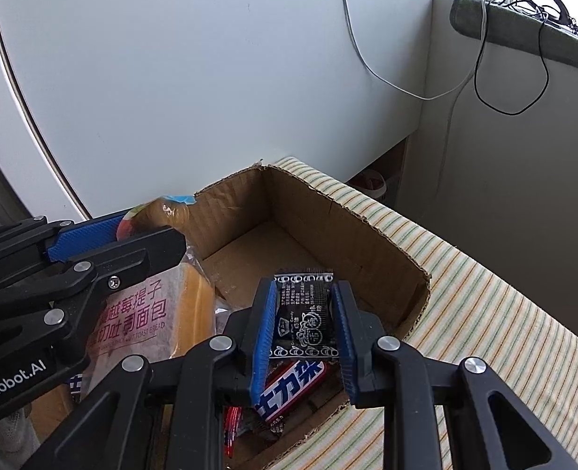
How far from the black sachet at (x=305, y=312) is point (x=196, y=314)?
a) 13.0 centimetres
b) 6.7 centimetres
b)
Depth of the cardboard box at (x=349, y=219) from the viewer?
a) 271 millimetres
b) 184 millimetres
b)
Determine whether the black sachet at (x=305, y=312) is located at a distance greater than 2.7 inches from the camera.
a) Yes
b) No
a)
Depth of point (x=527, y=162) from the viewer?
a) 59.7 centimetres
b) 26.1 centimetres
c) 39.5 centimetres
c)
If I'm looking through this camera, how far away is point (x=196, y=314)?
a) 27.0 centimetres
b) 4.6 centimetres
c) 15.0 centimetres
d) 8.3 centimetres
c)
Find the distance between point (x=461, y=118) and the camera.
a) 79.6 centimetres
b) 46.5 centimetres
b)
